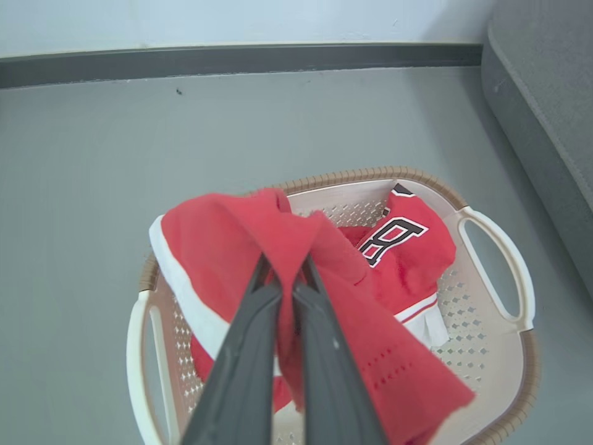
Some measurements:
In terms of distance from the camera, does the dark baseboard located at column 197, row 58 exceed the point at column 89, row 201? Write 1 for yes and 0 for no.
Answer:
1
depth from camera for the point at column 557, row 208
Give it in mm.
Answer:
399 millimeters
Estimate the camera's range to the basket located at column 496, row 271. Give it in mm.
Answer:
438 millimeters
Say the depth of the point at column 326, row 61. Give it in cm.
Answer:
51.7 centimeters
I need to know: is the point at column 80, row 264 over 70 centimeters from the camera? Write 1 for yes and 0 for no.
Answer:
0
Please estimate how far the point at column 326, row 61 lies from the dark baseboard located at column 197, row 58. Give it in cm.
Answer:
21.2 centimeters
